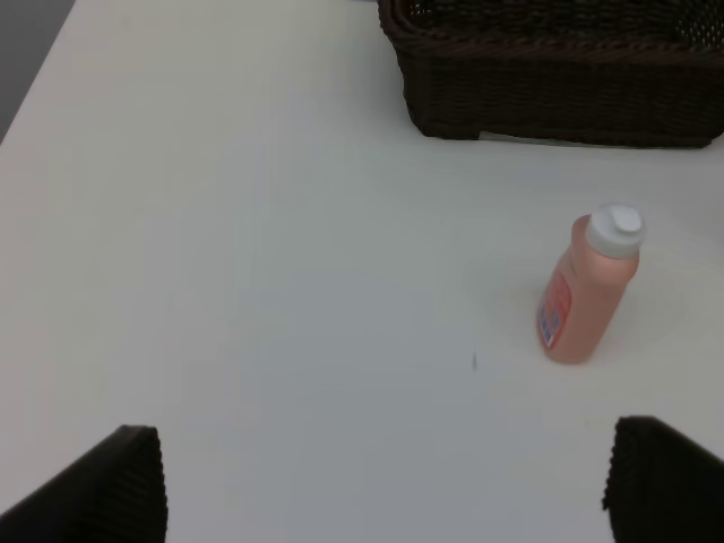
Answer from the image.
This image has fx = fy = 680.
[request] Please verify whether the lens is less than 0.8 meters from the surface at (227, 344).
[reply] yes
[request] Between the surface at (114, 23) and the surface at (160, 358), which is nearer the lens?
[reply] the surface at (160, 358)
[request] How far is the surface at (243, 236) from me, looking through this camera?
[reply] around 0.470 meters
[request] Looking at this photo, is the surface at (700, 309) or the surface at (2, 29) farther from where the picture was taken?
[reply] the surface at (2, 29)
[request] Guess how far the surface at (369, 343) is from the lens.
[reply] around 0.419 meters
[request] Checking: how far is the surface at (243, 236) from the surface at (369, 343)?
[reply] around 0.120 meters
